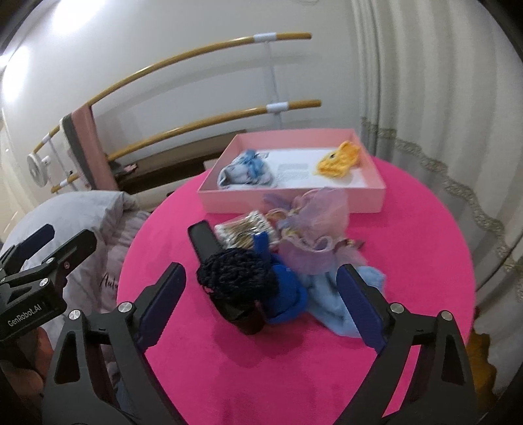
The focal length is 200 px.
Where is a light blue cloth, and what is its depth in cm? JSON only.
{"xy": [247, 168], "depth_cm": 30.8}
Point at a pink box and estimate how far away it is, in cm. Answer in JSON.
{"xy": [363, 199], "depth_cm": 26.0}
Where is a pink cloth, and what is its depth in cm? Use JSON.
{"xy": [295, 372], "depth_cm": 14.2}
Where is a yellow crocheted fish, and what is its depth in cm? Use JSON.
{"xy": [336, 162], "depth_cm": 33.5}
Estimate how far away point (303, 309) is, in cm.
16.3
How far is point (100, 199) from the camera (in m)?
0.544
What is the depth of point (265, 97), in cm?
133.4
